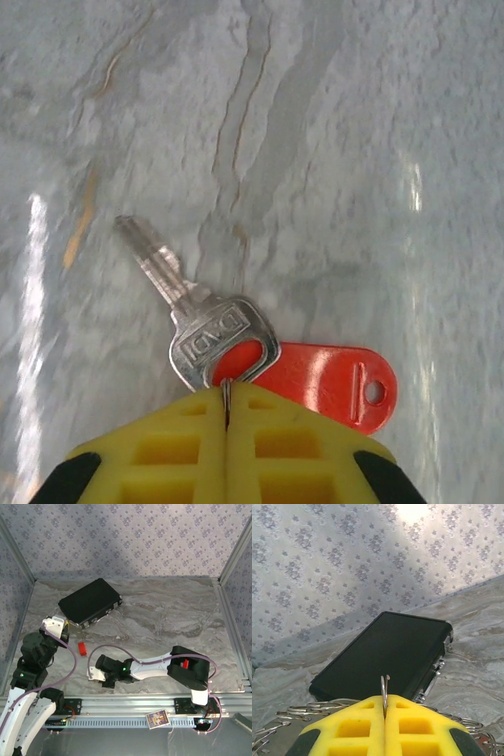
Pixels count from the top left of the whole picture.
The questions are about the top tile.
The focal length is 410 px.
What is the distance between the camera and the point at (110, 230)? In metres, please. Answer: 0.105 meters from the camera.
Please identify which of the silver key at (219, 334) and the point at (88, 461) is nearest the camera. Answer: The point at (88, 461) is nearer.
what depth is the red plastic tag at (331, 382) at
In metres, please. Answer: The depth is 0.106 meters.
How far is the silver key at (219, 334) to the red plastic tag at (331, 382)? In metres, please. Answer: roughly 0.031 meters
